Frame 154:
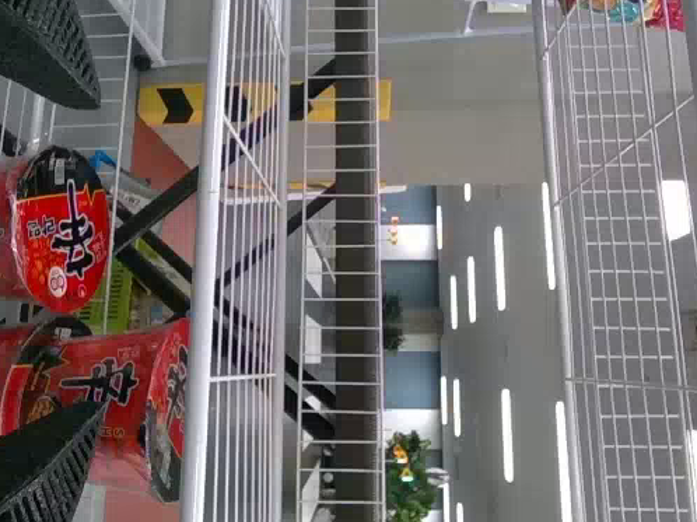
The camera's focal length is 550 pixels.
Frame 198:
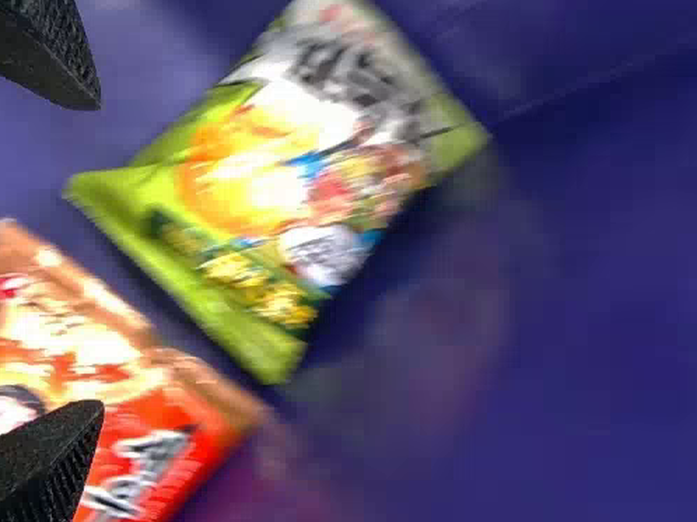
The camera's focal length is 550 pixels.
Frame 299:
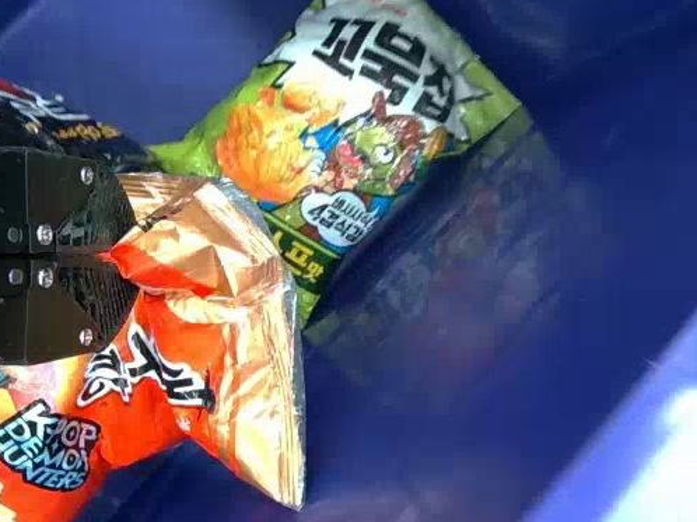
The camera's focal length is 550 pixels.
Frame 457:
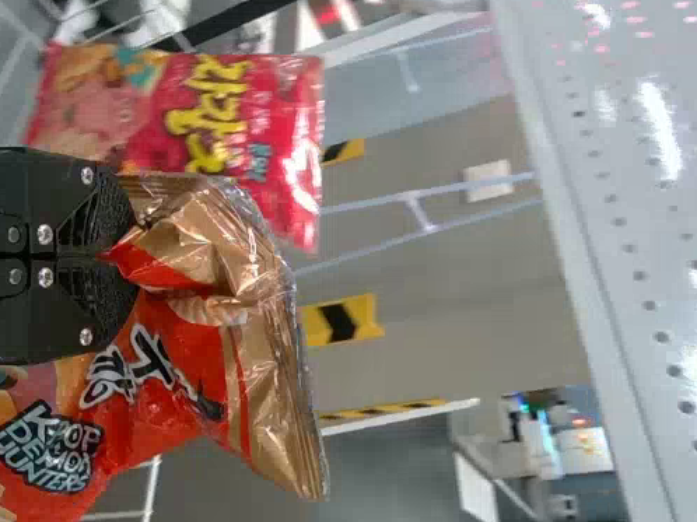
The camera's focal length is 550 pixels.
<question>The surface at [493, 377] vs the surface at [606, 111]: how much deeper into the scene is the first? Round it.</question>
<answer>By about 147 centimeters.</answer>
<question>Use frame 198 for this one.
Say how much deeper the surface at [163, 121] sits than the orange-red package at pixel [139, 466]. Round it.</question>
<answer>Around 7 centimeters, I think.</answer>
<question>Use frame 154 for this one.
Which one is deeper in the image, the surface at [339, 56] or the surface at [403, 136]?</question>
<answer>The surface at [403, 136] is deeper.</answer>
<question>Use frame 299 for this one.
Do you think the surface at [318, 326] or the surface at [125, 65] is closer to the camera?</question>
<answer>The surface at [318, 326], it seems.</answer>
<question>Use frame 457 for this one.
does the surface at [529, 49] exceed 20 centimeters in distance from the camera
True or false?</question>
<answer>true</answer>
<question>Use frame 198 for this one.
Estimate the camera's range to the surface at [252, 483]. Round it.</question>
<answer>It's roughly 27 centimeters from the lens.</answer>
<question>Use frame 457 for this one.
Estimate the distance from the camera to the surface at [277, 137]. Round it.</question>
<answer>The surface at [277, 137] sits about 39 centimeters away.</answer>
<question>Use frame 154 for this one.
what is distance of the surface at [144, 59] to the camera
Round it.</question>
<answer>Estimated at 169 centimeters.</answer>
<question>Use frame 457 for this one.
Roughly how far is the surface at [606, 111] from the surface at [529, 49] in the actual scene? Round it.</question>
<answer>roughly 8 centimeters</answer>
